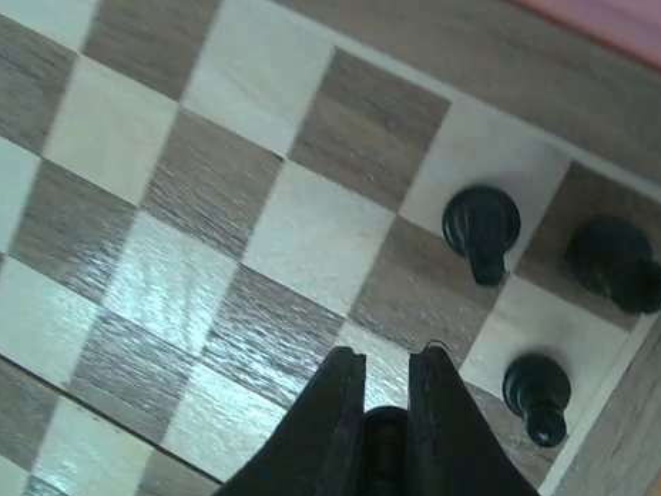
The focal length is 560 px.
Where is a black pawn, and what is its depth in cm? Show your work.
Position in the image: (534, 388)
Endpoints: (516, 361), (566, 430)
Size in the image = √((566 - 516)² + (430 - 361)²) = 85 px
Physical size ≈ 1.9 cm
Distance from the camera = focal length · physical size / size in the image = 560 · 1.9 / 85 = 12.5 cm
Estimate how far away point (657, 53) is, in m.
0.135
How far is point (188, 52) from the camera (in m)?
0.138
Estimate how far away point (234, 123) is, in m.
0.138
